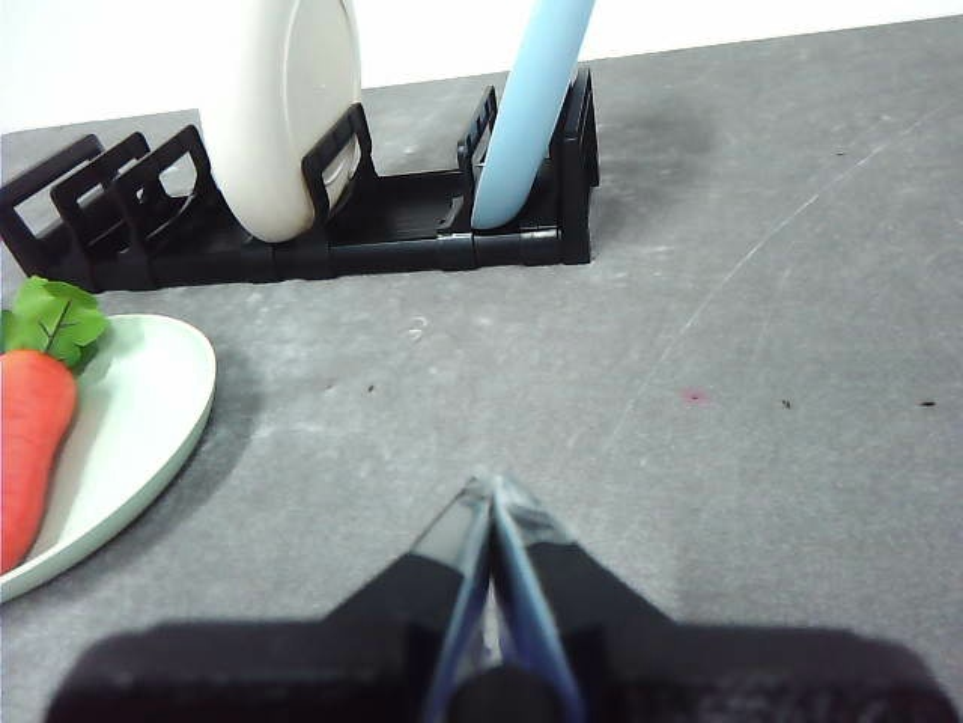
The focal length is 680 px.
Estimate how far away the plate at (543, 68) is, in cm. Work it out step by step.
True size ≈ 2.9 cm
Edges: (501, 103), (555, 121)
Size in pixels = √((555 − 501)² + (121 − 103)²) = 57 px
Distance = focal length × true size / size in pixels = 680 × 2.9 / 57 = 34.6 cm
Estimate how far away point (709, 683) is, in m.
0.053
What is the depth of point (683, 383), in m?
0.308
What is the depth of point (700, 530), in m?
0.247
